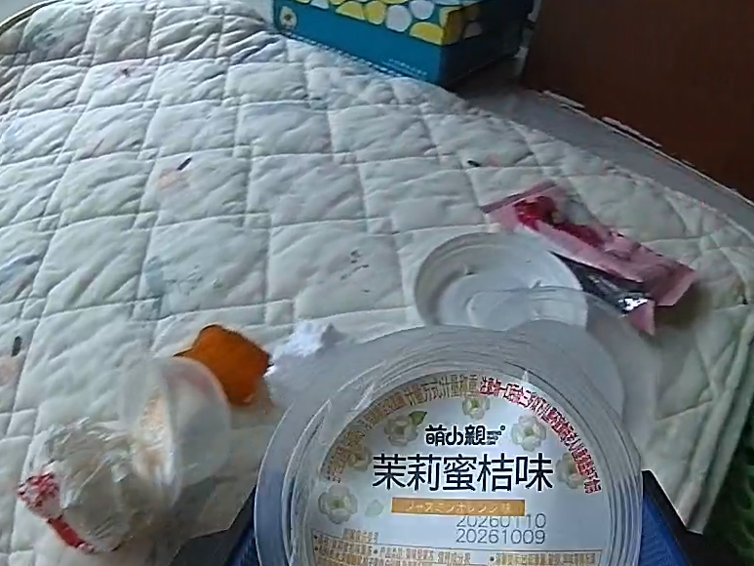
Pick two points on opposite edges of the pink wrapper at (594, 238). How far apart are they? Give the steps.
True size ~ 12.6 cm
Edge pixels: (513, 196), (688, 287)
Size in the image = sqrt((688 - 513)**2 + (287 - 196)**2) = 197 px
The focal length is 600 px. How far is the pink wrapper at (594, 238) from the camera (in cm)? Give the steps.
Depth = focal length * true size / size in the image = 600 * 12.6 / 197 = 38.4 cm
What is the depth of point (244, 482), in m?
0.252
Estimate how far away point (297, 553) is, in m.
0.098
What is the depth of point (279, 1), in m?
0.528
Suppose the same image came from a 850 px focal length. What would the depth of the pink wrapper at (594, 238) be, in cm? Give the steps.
Depth = focal length * true size / size in the image = 850 * 12.6 / 197 = 54.4 cm
